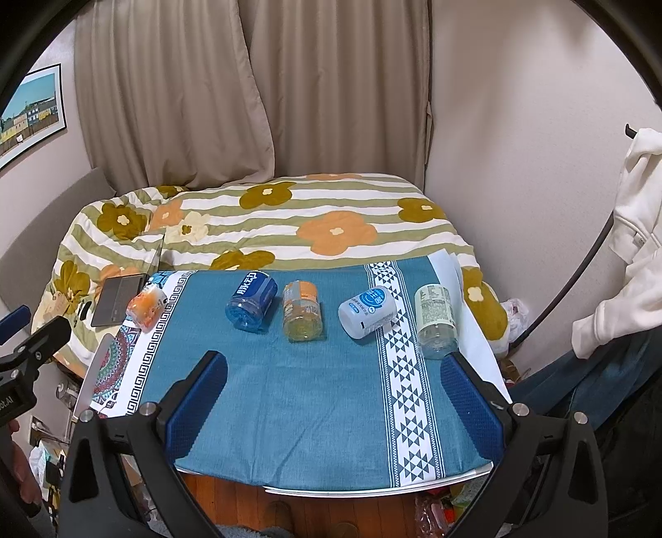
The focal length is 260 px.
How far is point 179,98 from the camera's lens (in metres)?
0.970

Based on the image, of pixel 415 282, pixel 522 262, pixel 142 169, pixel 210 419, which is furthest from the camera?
pixel 142 169

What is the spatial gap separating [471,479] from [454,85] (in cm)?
140.0

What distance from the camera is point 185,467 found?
0.230m

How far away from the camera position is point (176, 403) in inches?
2.74

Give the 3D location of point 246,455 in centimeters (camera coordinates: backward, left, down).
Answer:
(-25.8, 10.9, 22.3)

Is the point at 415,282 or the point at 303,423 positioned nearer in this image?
the point at 303,423

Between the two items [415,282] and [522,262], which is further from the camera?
[522,262]

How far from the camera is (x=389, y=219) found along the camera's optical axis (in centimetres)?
97.3

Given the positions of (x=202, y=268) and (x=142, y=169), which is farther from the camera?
(x=142, y=169)

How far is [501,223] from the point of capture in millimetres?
787

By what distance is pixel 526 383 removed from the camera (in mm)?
393

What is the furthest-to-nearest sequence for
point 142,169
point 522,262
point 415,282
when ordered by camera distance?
point 142,169 > point 522,262 > point 415,282

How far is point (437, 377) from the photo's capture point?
33.4cm

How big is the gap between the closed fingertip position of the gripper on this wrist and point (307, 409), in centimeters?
22.9

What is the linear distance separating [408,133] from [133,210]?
5.450ft

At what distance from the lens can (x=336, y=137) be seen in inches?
50.65

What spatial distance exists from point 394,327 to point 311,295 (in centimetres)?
14.6

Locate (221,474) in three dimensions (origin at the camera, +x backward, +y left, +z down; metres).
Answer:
(-0.233, 0.141, 0.246)

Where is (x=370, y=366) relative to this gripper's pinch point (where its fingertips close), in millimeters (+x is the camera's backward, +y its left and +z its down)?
(-227, -57, 87)

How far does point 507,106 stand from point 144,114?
1.800 metres

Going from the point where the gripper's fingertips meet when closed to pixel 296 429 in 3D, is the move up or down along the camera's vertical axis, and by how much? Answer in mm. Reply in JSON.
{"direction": "down", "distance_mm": 156}

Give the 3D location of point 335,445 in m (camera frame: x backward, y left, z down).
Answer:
(-0.274, -0.005, 0.206)

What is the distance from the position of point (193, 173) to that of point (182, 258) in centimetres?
86.6

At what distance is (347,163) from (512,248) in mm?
1061

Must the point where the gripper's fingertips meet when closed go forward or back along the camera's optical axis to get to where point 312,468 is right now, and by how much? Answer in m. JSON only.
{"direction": "forward", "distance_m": 0.121}

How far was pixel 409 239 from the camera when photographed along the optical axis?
0.855 meters
